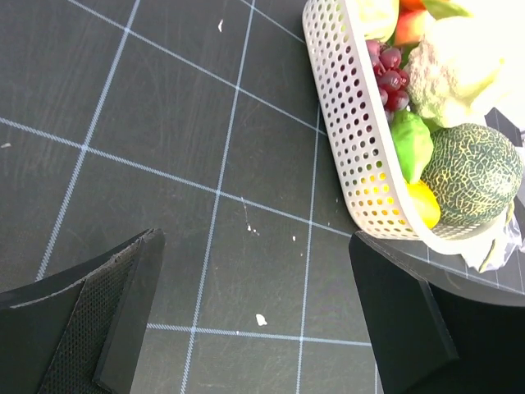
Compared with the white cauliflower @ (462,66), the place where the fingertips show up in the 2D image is lower.
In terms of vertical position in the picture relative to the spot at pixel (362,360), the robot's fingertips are further up.
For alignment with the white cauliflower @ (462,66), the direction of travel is right.
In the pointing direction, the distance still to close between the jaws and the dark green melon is 6 inches.
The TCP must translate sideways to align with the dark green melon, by 9 inches to the right.
